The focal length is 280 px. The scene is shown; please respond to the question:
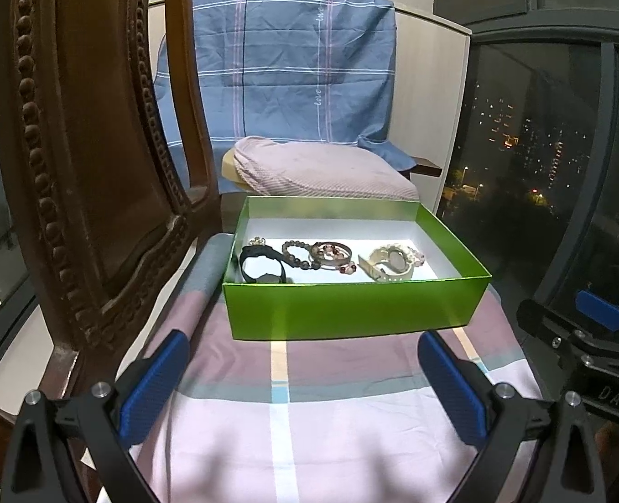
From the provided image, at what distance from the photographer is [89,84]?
12.2 centimetres

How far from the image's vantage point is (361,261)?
14.77 inches

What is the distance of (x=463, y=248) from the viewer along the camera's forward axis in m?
0.308

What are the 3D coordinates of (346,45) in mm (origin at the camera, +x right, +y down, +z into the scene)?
(149, -782, 851)

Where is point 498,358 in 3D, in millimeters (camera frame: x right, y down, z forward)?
(214, 121, 246)

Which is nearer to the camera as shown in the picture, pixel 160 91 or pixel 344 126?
pixel 160 91

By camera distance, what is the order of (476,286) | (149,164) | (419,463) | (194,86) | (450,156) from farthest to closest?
(450,156) > (194,86) > (476,286) > (149,164) > (419,463)

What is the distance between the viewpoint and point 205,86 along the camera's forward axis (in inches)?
33.95

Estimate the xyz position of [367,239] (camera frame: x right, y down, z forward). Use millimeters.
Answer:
(93, -20, 445)

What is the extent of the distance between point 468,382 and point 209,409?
0.655 ft

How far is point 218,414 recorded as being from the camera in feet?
0.625

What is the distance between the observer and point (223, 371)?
0.228m

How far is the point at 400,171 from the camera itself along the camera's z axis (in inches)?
36.55

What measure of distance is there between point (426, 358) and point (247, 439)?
0.156 meters

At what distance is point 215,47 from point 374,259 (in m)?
0.991

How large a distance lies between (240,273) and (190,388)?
0.144m

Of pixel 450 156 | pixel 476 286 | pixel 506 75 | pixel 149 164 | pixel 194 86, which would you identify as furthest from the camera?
pixel 450 156

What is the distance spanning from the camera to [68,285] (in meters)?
0.115

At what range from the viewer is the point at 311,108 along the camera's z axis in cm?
97.4

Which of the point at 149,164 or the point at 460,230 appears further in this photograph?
the point at 460,230

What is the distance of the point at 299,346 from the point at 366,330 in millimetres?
69

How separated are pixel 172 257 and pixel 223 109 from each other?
2.812 ft

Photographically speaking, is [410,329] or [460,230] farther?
[460,230]
